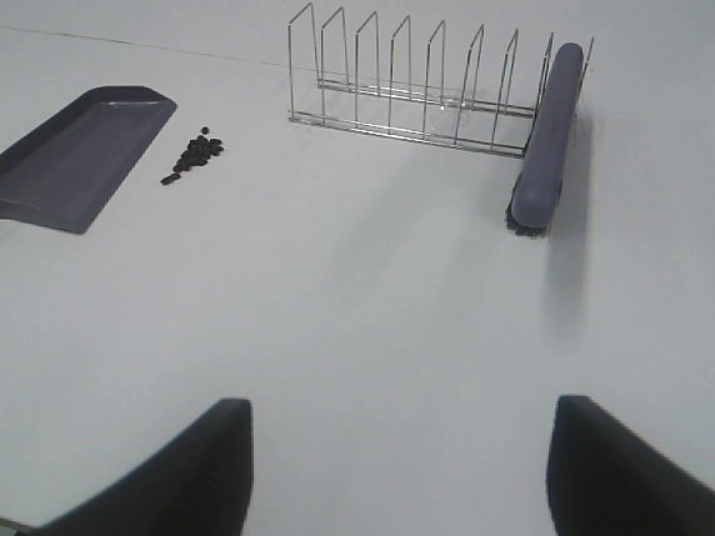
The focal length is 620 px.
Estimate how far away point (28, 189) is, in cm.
57.3
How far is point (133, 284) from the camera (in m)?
0.493
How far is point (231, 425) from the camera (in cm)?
10.4
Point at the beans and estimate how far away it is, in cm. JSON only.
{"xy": [195, 155], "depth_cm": 61.8}
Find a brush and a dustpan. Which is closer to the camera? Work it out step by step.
Brush: at (546, 131), depth ≈ 49.8 cm
Dustpan: at (81, 153), depth ≈ 61.3 cm
Compare the depths: 49.8 < 61.3
Closer: brush
